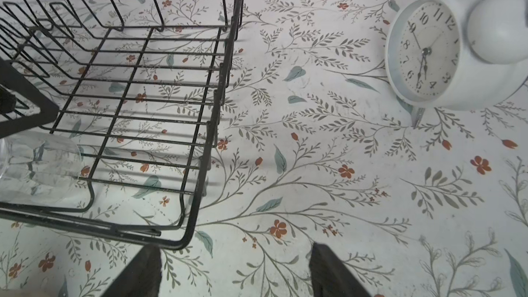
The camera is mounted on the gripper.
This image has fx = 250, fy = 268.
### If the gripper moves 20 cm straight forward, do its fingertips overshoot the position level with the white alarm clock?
Yes.

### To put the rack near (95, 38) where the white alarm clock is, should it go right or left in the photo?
Right.

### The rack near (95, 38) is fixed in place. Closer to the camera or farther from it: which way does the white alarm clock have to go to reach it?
Farther.

